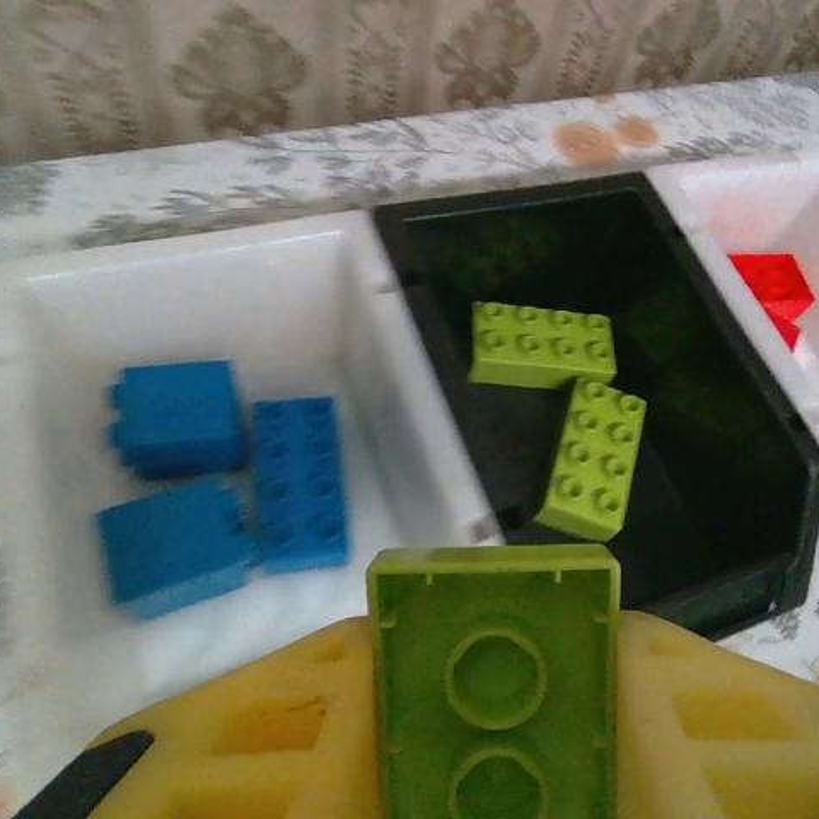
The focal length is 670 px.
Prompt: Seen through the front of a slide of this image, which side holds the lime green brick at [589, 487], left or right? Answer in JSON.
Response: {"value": "right"}

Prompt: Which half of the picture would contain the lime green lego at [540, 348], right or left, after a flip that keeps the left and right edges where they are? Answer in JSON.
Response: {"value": "right"}

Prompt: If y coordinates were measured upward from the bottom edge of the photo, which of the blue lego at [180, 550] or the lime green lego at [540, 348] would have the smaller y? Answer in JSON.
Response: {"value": "the blue lego"}

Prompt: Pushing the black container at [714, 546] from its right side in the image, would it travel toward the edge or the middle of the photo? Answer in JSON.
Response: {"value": "the middle"}

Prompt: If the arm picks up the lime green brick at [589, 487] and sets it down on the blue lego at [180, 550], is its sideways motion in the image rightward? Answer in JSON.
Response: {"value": "no"}

